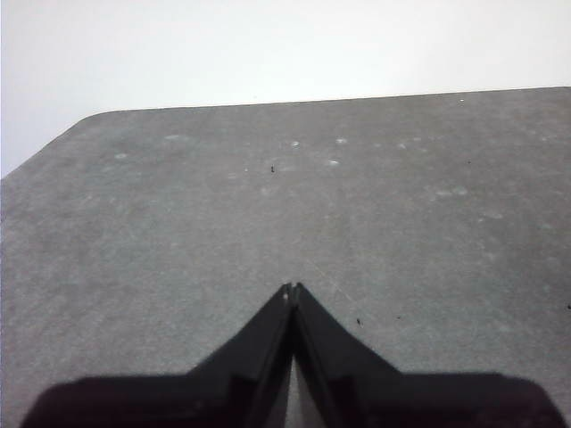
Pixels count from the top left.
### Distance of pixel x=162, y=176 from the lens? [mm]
490 mm

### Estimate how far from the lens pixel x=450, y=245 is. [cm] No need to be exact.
34 cm

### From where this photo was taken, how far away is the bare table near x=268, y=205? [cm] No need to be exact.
42 cm

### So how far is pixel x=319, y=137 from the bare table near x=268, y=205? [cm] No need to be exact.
19 cm

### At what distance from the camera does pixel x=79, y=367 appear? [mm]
258 mm

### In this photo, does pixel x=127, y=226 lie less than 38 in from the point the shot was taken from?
Yes

